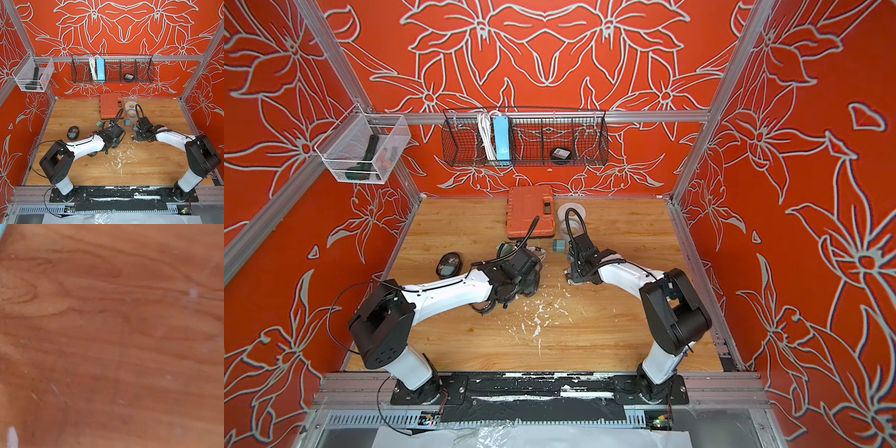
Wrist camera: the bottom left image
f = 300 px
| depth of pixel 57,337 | 0.136 metres. |
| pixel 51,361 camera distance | 0.135 metres. |
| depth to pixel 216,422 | 0.168 metres. |
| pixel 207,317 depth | 0.163 metres. |
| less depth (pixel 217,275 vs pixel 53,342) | Pixel 53,342. |
